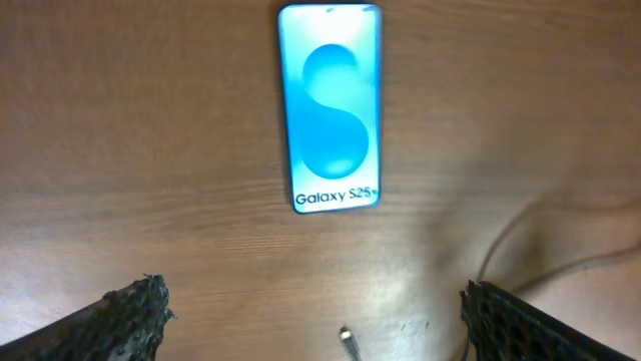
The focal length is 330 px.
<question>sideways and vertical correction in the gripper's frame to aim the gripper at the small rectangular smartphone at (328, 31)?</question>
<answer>Shift 0.6cm to the right and 6.6cm up.</answer>
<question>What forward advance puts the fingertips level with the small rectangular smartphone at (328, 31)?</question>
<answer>About 19.1cm, forward only.</answer>
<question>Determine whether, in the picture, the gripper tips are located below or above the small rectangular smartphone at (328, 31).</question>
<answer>The gripper tips appear below the small rectangular smartphone at (328, 31) in the picture.</answer>
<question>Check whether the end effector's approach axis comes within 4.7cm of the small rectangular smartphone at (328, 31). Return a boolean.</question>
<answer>False</answer>
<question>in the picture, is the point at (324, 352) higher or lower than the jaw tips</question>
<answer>The point at (324, 352) is lower in the picture.</answer>
